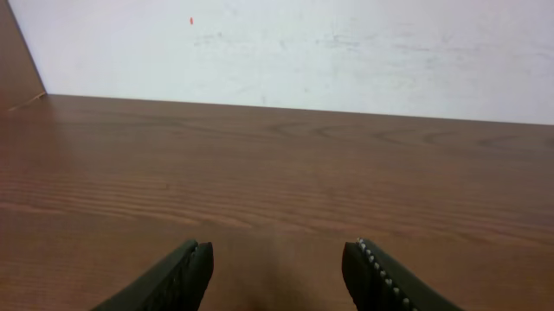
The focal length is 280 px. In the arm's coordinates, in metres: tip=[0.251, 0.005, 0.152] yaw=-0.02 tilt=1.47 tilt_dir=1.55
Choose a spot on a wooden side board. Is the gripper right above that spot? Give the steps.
Wooden side board: pixel (135, 175)
Spot straight below the gripper: below the image
Gap right in the image: about -0.195 m
Gap up in the image: about 0.260 m
Image right, in the arm's axes = (cos(yaw), sin(yaw)) = (cos(-0.02), sin(-0.02)) = (1.000, -0.020)
Image up, in the arm's axes = (-sin(yaw), cos(yaw)) = (0.020, 1.000)
Move = gap right * image right + gap up * image up = -0.195 * (1.000, -0.020) + 0.260 * (0.020, 1.000) = (-0.190, 0.264) m
New position = tip + move = (0.251, 0.005) + (-0.190, 0.264) = (0.061, 0.269) m
Distance to move = sqrt((-0.190)^2 + 0.264^2) = 0.325 m
Lined up (within 0.02 m)? 0.325 >= 0.02, so no
